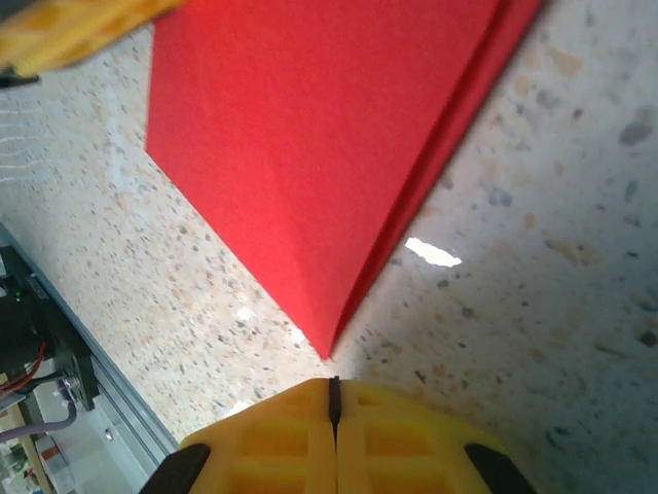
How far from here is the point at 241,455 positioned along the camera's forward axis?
2.41 inches

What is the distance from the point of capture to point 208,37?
97 mm

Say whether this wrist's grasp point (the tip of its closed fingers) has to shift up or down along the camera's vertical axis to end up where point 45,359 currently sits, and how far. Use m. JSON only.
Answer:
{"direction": "down", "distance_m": 0.062}

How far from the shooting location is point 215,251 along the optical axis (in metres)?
0.13

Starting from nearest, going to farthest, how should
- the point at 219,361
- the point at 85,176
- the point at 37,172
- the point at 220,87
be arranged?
the point at 220,87 → the point at 219,361 → the point at 85,176 → the point at 37,172

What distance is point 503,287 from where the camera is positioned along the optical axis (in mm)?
66

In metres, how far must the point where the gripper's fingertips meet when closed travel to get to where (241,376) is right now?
0.06

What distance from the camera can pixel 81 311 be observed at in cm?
27.6

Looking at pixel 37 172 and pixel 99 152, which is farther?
pixel 37 172

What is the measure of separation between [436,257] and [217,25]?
7.4cm

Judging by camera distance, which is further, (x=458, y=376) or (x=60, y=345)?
(x=60, y=345)

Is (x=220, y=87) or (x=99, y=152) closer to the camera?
(x=220, y=87)

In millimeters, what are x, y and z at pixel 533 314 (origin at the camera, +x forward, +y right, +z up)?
(64, 32, -10)

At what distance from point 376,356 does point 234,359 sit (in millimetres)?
67

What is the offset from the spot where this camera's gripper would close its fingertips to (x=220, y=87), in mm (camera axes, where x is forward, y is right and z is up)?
(7, -29, 75)

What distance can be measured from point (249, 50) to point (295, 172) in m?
0.03

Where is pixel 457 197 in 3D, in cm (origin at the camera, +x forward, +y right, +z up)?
(6.6, 2.1, 0.9)

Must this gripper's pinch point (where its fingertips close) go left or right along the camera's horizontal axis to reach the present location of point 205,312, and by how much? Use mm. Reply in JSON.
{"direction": "left", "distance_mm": 46}

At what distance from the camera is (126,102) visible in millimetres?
138

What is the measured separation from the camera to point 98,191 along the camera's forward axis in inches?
7.21

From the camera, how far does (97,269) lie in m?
0.22

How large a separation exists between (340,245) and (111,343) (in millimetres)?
221

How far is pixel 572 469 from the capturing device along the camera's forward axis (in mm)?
67

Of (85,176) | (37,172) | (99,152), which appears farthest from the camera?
(37,172)

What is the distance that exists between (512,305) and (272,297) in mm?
65

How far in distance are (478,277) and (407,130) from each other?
0.090 ft

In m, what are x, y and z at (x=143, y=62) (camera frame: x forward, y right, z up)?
(0.122, -0.057, 0.058)
